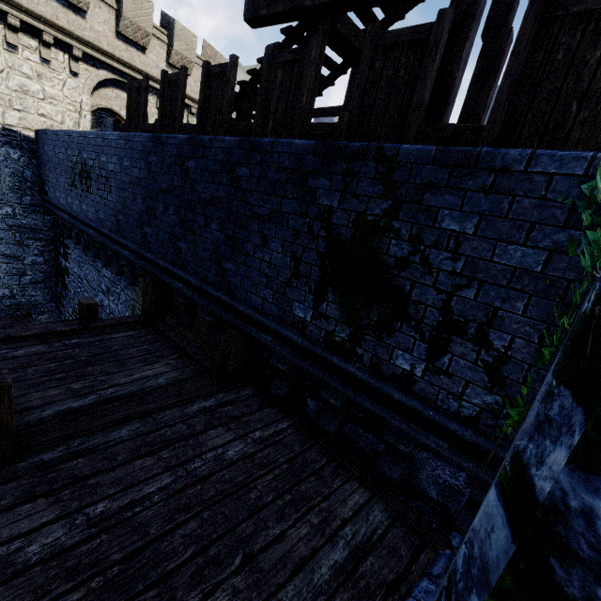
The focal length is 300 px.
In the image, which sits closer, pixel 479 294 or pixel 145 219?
pixel 479 294

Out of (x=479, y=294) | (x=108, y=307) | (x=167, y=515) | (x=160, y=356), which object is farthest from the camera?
(x=108, y=307)

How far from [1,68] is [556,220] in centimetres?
1747

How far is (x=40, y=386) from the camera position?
432 centimetres

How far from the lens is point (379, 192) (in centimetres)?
325

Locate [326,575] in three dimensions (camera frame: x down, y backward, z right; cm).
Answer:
(252, -276, 24)

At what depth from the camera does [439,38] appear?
3584mm

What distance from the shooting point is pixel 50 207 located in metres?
12.1

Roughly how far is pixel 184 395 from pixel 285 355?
1698 mm

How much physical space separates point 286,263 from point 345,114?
2379 millimetres

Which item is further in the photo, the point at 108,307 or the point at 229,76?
the point at 108,307

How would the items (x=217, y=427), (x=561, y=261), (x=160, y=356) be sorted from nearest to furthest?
(x=561, y=261)
(x=217, y=427)
(x=160, y=356)

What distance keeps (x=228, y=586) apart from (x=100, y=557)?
1.11 m

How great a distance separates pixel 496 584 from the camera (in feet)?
3.37

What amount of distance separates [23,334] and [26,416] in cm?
225

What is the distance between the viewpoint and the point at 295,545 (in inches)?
116

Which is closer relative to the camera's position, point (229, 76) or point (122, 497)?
point (122, 497)

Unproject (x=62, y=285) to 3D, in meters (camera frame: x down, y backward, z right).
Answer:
(-0.70, -13.51, -10.70)

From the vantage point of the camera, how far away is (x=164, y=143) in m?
5.97

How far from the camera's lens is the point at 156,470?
3.39 m

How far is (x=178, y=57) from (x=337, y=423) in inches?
752

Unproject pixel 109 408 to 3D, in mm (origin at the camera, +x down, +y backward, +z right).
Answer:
(1513, -4191, -2665)

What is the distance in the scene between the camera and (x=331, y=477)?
3.81 metres
